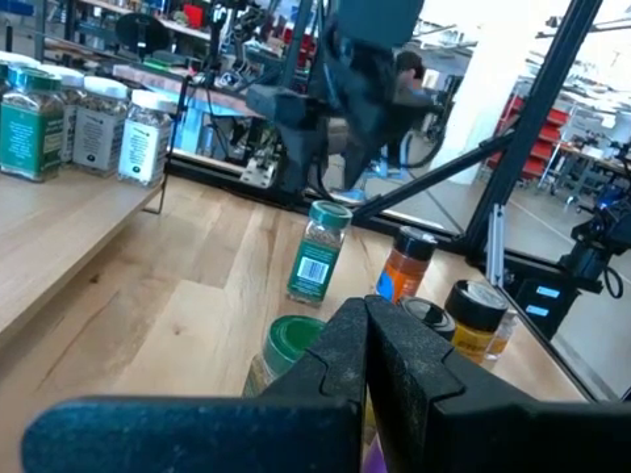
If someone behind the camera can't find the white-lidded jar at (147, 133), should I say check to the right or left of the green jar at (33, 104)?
right
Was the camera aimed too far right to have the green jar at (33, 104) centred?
yes
